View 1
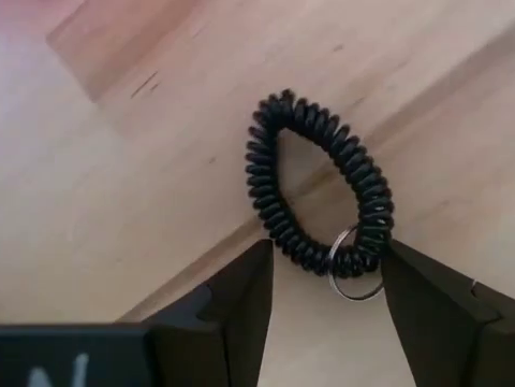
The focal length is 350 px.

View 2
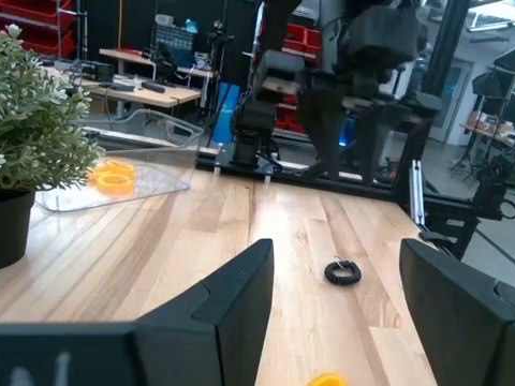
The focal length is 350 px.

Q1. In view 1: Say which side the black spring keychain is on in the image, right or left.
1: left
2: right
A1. 2

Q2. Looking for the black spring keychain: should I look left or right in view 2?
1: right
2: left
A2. 1

